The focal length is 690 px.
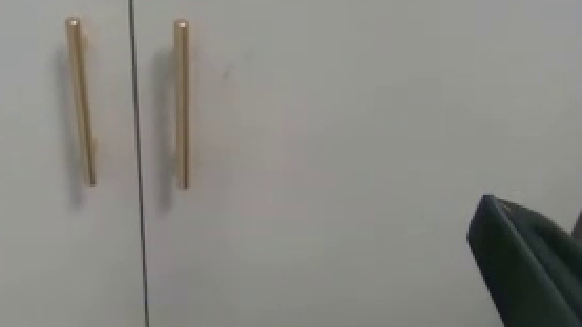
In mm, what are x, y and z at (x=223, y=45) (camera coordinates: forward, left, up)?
(556, 55, 93)

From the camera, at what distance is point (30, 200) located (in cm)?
61.8

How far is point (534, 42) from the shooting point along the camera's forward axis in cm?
58.7

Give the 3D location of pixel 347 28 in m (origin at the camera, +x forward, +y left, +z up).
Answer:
(0.561, -0.041, 0.103)

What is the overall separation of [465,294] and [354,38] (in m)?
0.322

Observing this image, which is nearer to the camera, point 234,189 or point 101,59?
point 101,59

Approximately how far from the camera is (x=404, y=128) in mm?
621

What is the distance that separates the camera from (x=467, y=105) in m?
0.613

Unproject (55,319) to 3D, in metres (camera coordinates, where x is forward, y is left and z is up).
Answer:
(0.712, 0.257, -0.170)

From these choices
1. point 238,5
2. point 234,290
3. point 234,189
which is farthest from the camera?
point 234,290

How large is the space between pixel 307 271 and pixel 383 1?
28.3 cm

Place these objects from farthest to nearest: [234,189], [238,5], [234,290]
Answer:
[234,290] → [234,189] → [238,5]

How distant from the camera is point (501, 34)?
57.9cm

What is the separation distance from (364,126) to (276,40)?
11.3cm

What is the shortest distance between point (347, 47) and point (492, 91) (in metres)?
0.129

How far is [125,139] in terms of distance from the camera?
0.595 metres

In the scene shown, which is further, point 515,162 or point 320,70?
point 515,162

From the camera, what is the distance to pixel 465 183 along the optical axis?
660 millimetres

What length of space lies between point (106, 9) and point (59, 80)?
74 millimetres

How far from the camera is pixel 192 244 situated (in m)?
0.671

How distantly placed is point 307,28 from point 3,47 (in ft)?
0.789

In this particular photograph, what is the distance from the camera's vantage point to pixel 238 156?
61.8 cm
